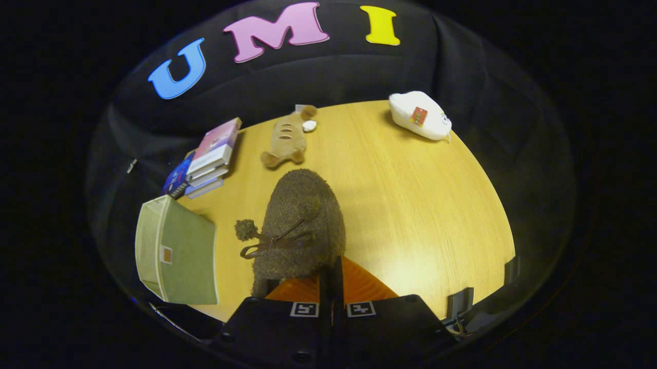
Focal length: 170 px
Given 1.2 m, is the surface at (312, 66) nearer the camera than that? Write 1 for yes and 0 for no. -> 1
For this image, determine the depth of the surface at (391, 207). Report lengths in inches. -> approximately 13.1 in
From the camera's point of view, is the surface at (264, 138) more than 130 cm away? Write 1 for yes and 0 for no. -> 0
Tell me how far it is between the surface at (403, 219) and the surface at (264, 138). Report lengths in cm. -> approximately 52.7 cm
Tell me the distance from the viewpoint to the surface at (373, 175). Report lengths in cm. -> approximately 38.2 cm
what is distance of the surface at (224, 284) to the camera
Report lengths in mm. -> approximately 280 mm
